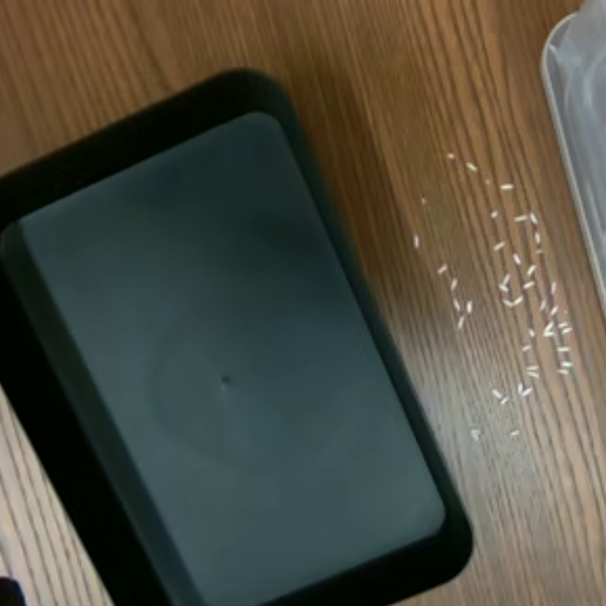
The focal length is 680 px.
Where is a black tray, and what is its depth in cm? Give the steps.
Pixel: (149, 264)
Endpoints: (37, 453), (374, 310)
Size in pixels = sqrt((374 - 37)^2 + (453 - 310)^2) = 366 px
Real size ≈ 19.1 cm
Distance = focal length * real size / size in pixels = 680 * 19.1 / 366 = 35.5 cm
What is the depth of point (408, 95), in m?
0.349
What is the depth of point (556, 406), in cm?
37.3
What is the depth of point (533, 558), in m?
0.387
